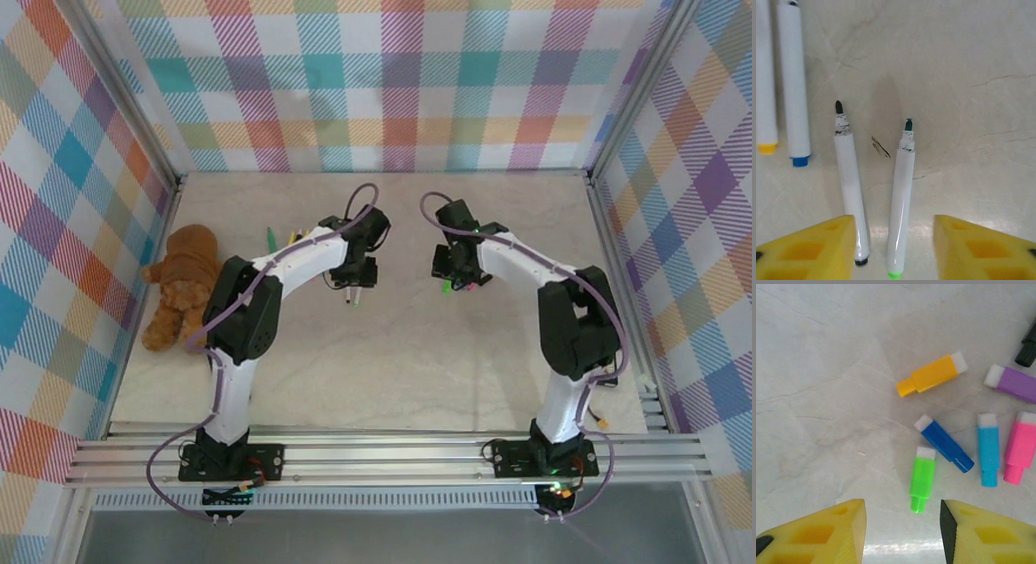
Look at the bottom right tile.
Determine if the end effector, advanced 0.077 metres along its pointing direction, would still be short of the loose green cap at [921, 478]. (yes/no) no
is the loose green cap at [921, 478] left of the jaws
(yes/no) no
